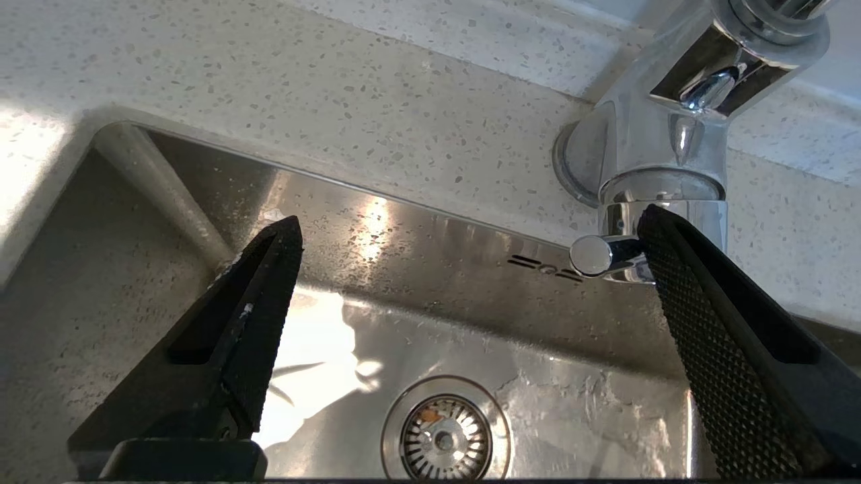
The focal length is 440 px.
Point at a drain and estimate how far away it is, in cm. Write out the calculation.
Pixel: (446, 429)
Opposite edges: (384, 428), (507, 428)
Size in pixels = 507 - 384 = 123 px
True size: about 11.5 cm
Depth = focal length * true size / size in pixels = 440 * 11.5 / 123 = 41.1 cm
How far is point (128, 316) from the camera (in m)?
0.259
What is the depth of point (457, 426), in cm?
40.4
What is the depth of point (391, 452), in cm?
38.7
